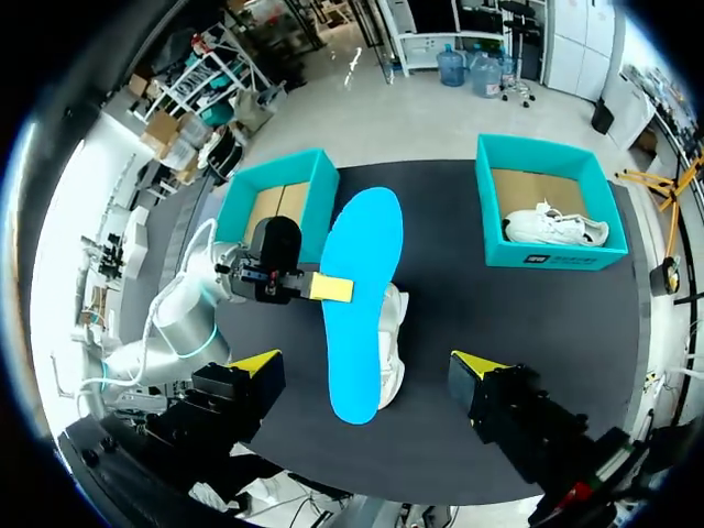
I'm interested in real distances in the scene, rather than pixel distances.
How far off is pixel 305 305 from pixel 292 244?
34.7 cm

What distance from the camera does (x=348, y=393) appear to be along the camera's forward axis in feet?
0.705

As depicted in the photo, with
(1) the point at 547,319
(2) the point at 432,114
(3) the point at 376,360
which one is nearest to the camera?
(3) the point at 376,360

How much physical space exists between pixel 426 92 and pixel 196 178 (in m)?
2.201

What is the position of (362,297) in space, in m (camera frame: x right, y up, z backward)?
(-0.005, -0.026, -0.224)

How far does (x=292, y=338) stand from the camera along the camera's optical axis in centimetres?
59.4

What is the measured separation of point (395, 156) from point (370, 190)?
1.599 meters

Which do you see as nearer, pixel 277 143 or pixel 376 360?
pixel 376 360

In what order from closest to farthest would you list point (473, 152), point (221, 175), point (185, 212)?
point (185, 212) → point (221, 175) → point (473, 152)

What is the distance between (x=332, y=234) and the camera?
0.258 m

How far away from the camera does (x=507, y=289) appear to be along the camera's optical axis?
0.469 m

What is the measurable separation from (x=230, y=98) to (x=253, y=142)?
1024mm

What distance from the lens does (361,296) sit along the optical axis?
22.5cm

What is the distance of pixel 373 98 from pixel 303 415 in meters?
2.625

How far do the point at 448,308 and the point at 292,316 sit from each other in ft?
1.349

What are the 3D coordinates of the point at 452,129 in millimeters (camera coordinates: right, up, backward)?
(705, 1175, -1565)

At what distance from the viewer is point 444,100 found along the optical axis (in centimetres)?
167.2

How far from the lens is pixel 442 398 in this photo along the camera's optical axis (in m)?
0.447

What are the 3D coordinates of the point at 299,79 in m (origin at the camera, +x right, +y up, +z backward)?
(-1.034, 2.916, -2.516)

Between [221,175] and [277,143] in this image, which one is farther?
[277,143]

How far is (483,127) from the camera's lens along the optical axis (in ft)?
4.888

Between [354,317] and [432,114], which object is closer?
[354,317]

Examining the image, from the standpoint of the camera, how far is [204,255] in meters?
0.295
